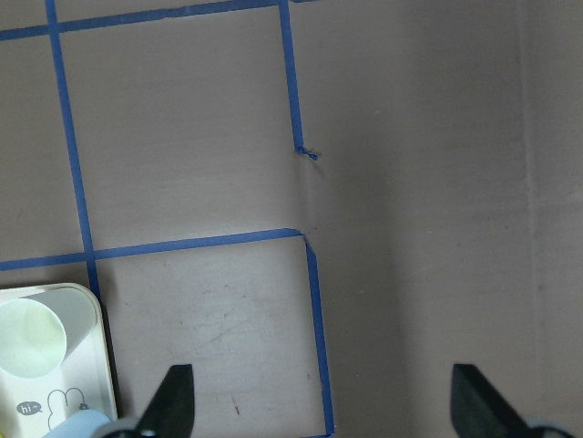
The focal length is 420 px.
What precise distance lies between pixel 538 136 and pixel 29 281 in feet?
1.874

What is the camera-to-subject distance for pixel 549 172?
448 mm

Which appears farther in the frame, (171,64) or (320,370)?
(320,370)

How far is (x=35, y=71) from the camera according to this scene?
17.34 inches

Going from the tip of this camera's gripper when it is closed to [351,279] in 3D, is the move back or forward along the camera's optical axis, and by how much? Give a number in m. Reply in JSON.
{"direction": "forward", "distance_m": 0.300}

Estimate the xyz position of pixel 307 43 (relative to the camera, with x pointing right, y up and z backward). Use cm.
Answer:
(1.4, 18.3, -43.6)

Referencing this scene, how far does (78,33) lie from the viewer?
1.432 feet

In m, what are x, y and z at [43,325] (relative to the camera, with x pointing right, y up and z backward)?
(-0.277, -0.115, -0.466)

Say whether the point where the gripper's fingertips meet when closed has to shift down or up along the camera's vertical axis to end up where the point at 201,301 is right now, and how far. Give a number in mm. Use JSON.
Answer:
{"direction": "down", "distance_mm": 31}

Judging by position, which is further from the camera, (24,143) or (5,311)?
(24,143)

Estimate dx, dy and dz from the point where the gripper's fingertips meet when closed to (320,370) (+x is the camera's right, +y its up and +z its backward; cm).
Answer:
(1.7, -10.8, -31.0)

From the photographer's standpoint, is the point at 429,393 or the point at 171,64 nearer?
the point at 171,64

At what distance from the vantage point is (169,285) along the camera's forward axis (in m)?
0.462

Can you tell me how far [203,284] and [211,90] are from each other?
206 mm

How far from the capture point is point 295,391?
1.551 feet

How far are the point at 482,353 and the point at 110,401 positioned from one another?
41.5cm

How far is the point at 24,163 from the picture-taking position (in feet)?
1.477

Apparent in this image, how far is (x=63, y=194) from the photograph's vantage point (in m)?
0.453

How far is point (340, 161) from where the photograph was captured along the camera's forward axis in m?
0.448

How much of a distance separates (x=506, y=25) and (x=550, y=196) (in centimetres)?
18.5

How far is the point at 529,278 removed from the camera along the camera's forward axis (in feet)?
1.506

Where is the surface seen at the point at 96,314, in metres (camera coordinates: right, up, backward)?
(-0.214, -0.101, -0.457)

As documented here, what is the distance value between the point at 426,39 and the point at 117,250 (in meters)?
0.396

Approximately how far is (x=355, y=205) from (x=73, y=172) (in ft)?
0.997

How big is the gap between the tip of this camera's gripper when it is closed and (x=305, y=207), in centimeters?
30.1
